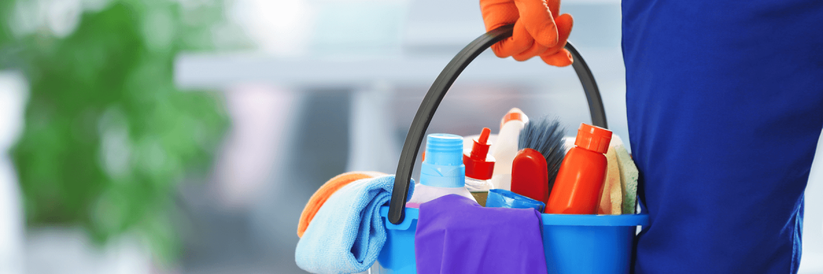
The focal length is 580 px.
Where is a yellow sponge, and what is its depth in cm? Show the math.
Position in the image: (625, 175)
Endpoints: (618, 137), (633, 213)
Apparent size = sqrt((633 - 618)^2 + (213 - 137)^2) = 77 px
Physical size: about 7.9 cm
Distance = focal length * physical size / apparent size = 580 * 7.9 / 77 = 59.5 cm
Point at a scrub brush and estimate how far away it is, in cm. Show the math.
Position in the image: (538, 158)
Endpoints: (528, 196), (548, 118)
Apparent size = sqrt((548 - 528)^2 + (196 - 118)^2) = 81 px
Physical size: about 9.1 cm
Distance = focal length * physical size / apparent size = 580 * 9.1 / 81 = 65.2 cm
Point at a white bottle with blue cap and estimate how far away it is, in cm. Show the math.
Position in the image: (441, 170)
Endpoints: (432, 199), (452, 134)
Apparent size = sqrt((452 - 432)^2 + (199 - 134)^2) = 68 px
Physical size: about 6.9 cm
Distance = focal length * physical size / apparent size = 580 * 6.9 / 68 = 58.9 cm
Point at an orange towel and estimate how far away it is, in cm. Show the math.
Position in the image: (328, 193)
Endpoints: (297, 224), (379, 172)
Apparent size = sqrt((379 - 297)^2 + (224 - 172)^2) = 97 px
Physical size: about 11.3 cm
Distance = focal length * physical size / apparent size = 580 * 11.3 / 97 = 67.6 cm
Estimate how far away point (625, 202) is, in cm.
59.2
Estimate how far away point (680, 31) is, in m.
0.51
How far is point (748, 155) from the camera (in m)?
0.49
